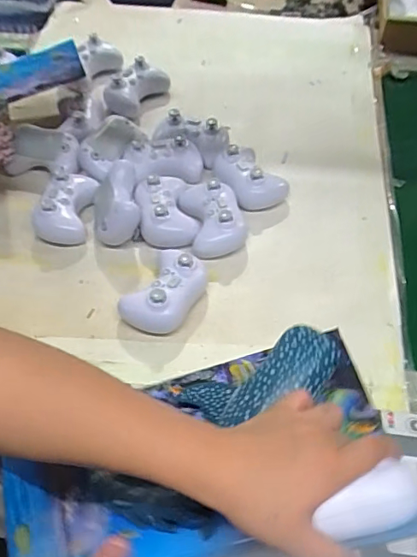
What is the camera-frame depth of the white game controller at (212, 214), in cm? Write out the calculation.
Edge pixels: (201, 182), (225, 256)
Physical size across the view ≈ 9.9 cm
Apparent size = sqrt((225 - 201)^2 + (256 - 182)^2) = 78 px
Focal length ≈ 480 px
Distance = focal length * physical size / apparent size = 480 * 9.9 / 78 = 60.9 cm
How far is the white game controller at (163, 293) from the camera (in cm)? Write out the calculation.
Edge pixels: (197, 257), (134, 329)
Physical size across the view ≈ 10.8 cm
Apparent size = sqrt((197 - 134)^2 + (329 - 257)^2) = 96 px
Distance = focal length * physical size / apparent size = 480 * 10.8 / 96 = 54.0 cm
